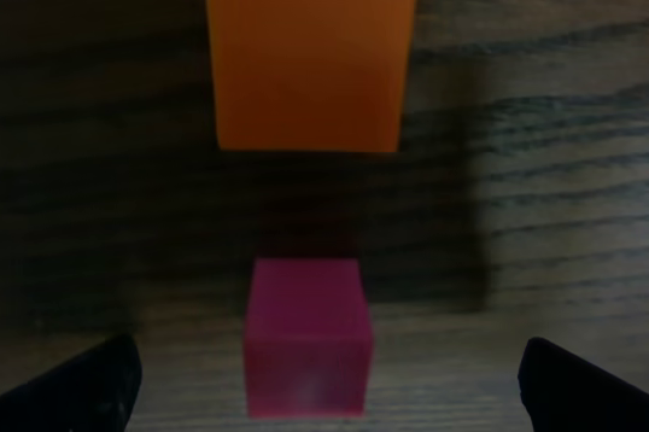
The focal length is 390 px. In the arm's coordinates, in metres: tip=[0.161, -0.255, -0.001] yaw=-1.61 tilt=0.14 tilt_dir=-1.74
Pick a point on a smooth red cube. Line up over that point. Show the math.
Smooth red cube: at (308, 322)
Spot straight below the gripper: (329, 360)
Offset right in the image ≈ -0.005 m
Offset up in the image ≈ 0.020 m
Image right, in the arm's axes = (cos(yaw), sin(yaw)) = (cos(-1.61), sin(-1.61)) = (-0.039, -0.999)
Image up, in the arm's axes = (-sin(yaw), cos(yaw)) = (0.999, -0.039)
Move = offset right * image right + offset up * image up = -0.005 * (-0.039, -0.999) + 0.020 * (0.999, -0.039) = (0.020, 0.004) m
Goal = tip + move = (0.161, -0.255) + (0.020, 0.004) = (0.181, -0.251) m
Distance to move = sqrt(0.020^2 + 0.004^2) = 0.02040 m
Lined up already (within 0.02 m)? 0.02040 >= 0.02, so no
